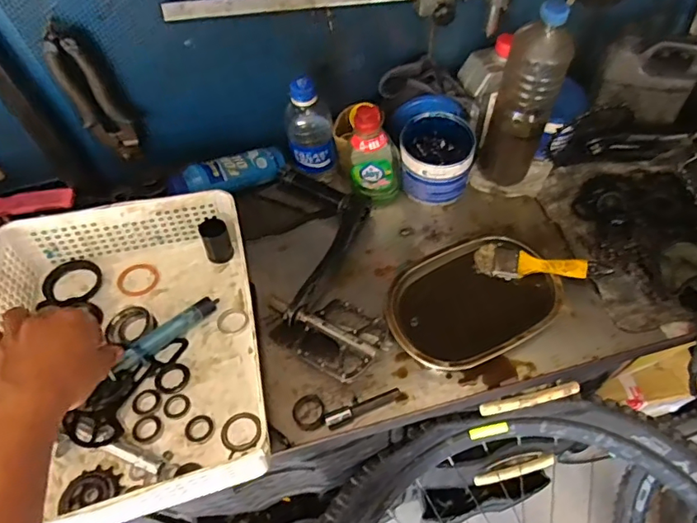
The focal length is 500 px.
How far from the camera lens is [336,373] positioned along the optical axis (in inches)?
21.79

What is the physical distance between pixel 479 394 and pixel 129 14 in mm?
557

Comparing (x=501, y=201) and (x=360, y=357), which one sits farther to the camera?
(x=501, y=201)

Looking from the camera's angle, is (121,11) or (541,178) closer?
(121,11)

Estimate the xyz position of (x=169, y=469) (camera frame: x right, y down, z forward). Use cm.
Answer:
(-16.5, 19.9, 52.0)

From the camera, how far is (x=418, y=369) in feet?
1.922

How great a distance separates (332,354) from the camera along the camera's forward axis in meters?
0.593

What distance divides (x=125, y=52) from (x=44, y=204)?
0.824 feet

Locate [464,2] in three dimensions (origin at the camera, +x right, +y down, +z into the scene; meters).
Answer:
(0.147, -0.325, 0.605)

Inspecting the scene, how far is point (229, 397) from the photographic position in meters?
0.563

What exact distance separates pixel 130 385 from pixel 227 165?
0.289 meters

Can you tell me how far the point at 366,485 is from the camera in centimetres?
68.5

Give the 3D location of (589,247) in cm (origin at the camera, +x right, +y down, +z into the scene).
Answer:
(33.2, -2.0, 64.7)

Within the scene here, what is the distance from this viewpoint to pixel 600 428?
2.235 ft

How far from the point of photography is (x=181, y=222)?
65.6cm

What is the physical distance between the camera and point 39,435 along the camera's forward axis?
1.314 ft

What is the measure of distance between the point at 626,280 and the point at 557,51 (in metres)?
0.303

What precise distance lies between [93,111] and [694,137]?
0.807 m

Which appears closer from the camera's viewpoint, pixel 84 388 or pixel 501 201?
pixel 84 388

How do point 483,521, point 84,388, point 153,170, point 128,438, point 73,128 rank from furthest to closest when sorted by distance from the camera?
point 483,521
point 153,170
point 73,128
point 128,438
point 84,388

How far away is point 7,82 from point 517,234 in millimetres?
633

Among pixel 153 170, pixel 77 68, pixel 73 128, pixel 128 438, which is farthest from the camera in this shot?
pixel 153 170

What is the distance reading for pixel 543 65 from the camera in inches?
21.63
